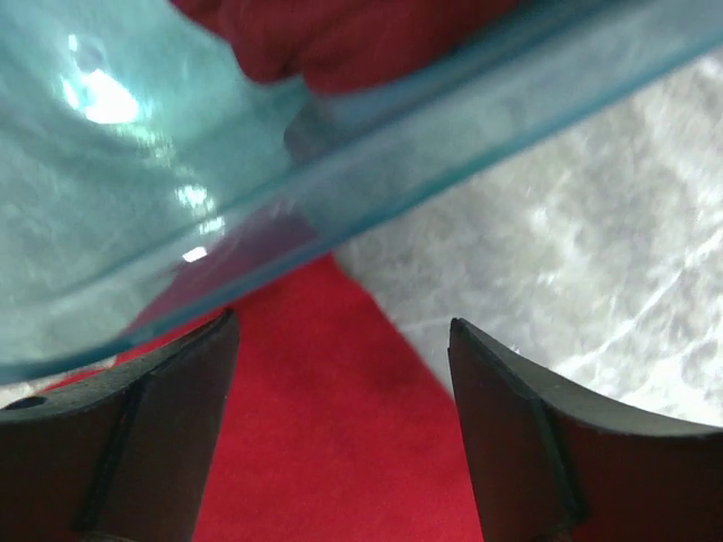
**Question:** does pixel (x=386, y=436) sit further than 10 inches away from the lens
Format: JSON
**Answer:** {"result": false}

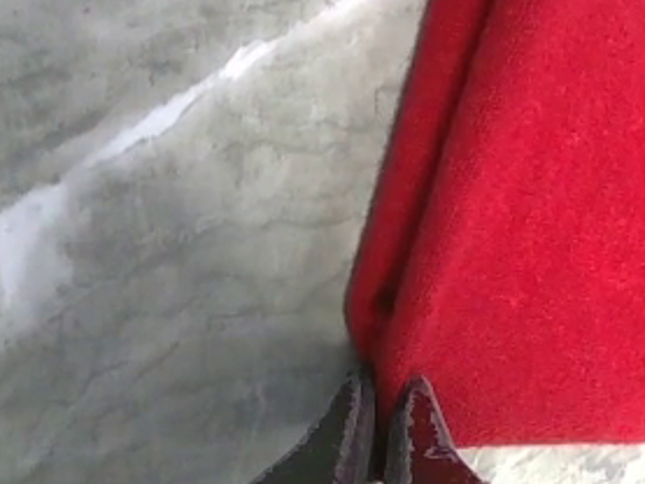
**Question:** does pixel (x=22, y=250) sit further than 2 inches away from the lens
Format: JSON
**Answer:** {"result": true}

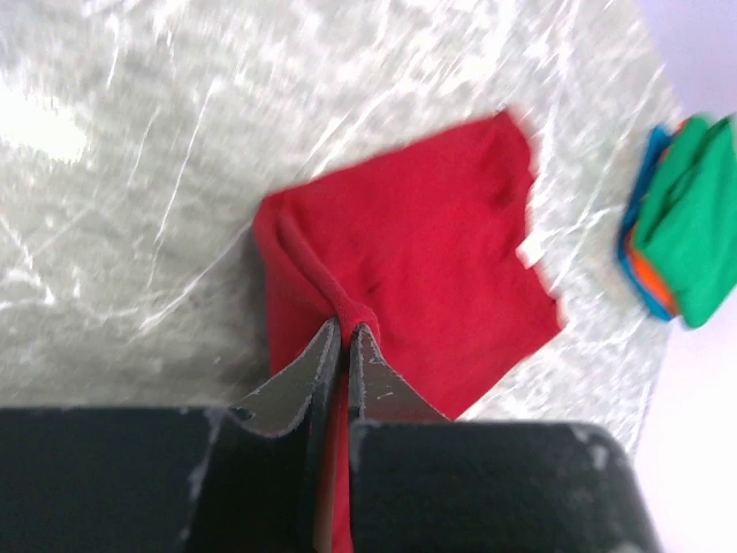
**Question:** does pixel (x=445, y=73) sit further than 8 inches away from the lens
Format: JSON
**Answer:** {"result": true}

